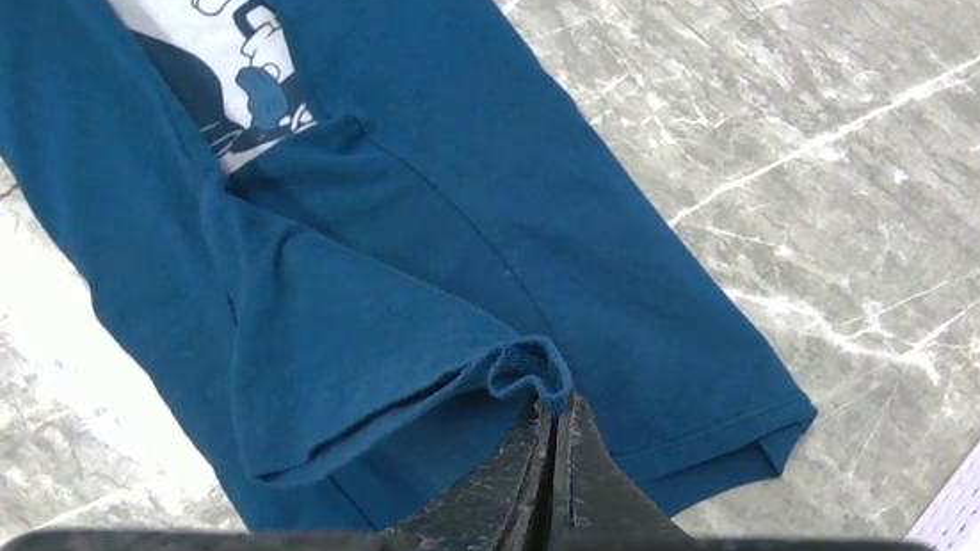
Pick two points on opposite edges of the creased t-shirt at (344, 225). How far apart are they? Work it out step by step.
True size ≈ 22.4 cm
Edges: (153, 379), (541, 68)
Size in the image = sqrt((541 - 153)^2 + (379 - 68)^2) = 497 px
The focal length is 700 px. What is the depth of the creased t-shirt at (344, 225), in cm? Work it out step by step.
Depth = focal length * true size / size in the image = 700 * 22.4 / 497 = 31.5 cm
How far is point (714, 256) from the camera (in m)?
0.348
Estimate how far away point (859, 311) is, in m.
0.355
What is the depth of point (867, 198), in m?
0.364
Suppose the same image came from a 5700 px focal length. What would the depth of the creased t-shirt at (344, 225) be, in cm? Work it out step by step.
Depth = focal length * true size / size in the image = 5700 * 22.4 / 497 = 256.9 cm
